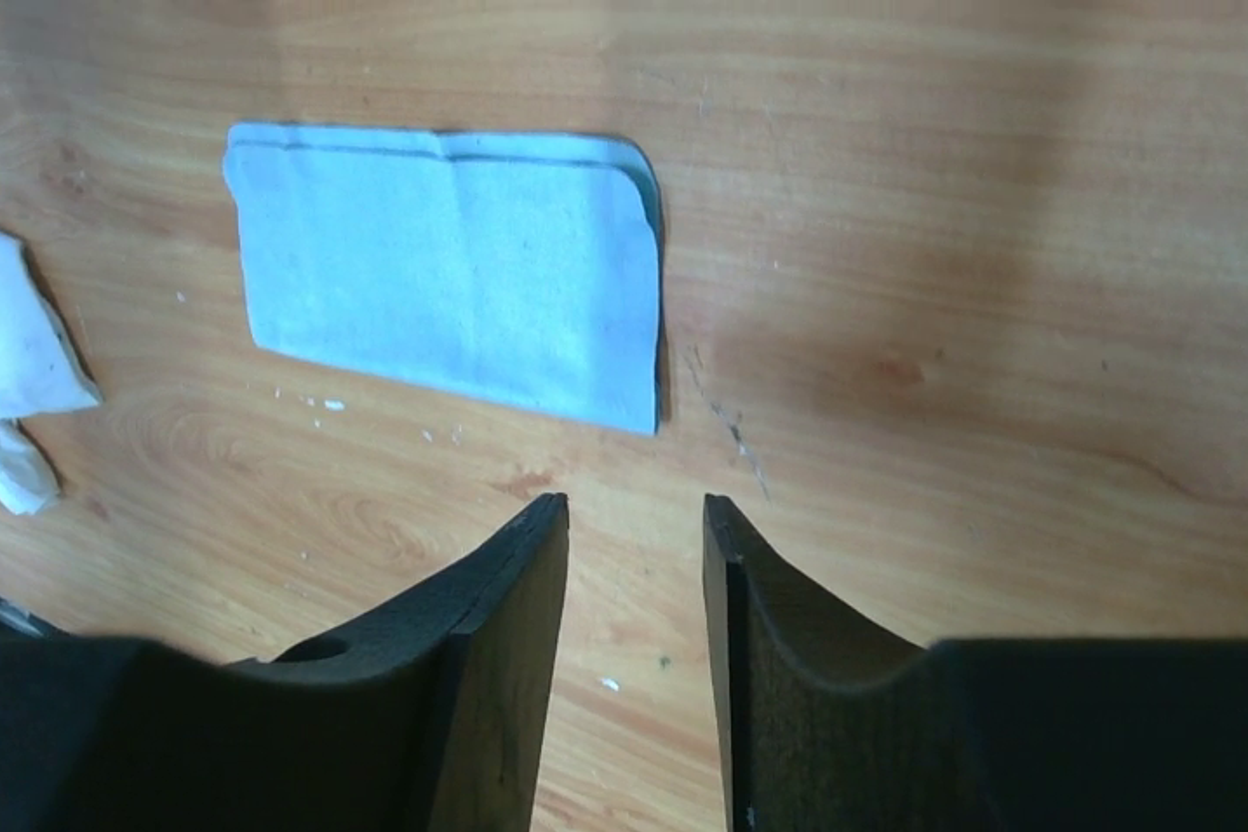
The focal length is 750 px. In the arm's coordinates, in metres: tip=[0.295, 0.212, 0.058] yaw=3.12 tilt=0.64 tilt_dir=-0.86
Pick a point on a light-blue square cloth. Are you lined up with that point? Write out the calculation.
Light-blue square cloth: at (451, 251)
Spot straight below the gripper: (711, 435)
Offset right in the picture ~ -0.072 m
Offset up in the picture ~ 0.038 m
Picture right, in the arm's axes = (cos(yaw), sin(yaw)) = (cos(3.12), sin(3.12)) = (-1.000, 0.022)
Picture up, in the arm's axes = (-sin(yaw), cos(yaw)) = (-0.022, -1.000)
Move = offset right * picture right + offset up * picture up = -0.072 * (-1.000, 0.022) + 0.038 * (-0.022, -1.000) = (0.071, -0.040) m
Goal = tip + move = (0.295, 0.212) + (0.071, -0.040) = (0.366, 0.172) m
Distance to move = sqrt(0.071**2 + (-0.040)**2) = 0.081 m
Lined up (within 0.02 m)? 0.081 >= 0.02, so no
